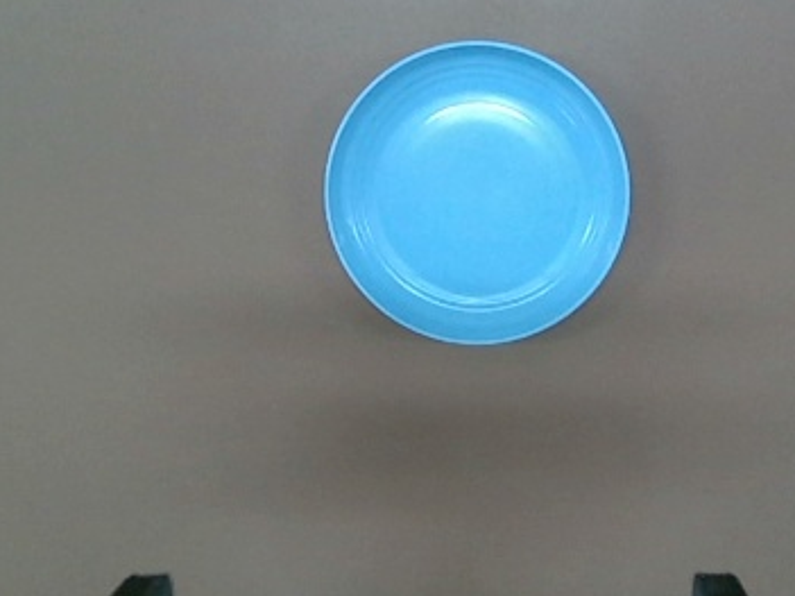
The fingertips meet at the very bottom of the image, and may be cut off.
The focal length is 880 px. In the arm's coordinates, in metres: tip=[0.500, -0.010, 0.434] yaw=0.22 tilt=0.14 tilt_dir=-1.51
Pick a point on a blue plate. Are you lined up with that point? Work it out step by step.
Blue plate: at (476, 182)
Going straight down, the gripper lands at: (489, 210)
Offset right in the image ≈ -0.008 m
Offset up in the image ≈ 0.019 m
Image right, in the arm's axes = (cos(yaw), sin(yaw)) = (cos(0.22), sin(0.22)) = (0.976, 0.218)
Image up, in the arm's axes = (-sin(yaw), cos(yaw)) = (-0.218, 0.976)
Move = offset right × image right + offset up × image up = -0.008 × (0.976, 0.218) + 0.019 × (-0.218, 0.976) = (-0.012, 0.017) m
New position = tip + move = (0.500, -0.010) + (-0.012, 0.017) = (0.488, 0.007) m
Distance to move = √((-0.012)² + 0.017²) = 0.021 m
Lined up (within 0.02 m)? 0.021 ≥ 0.02, so no
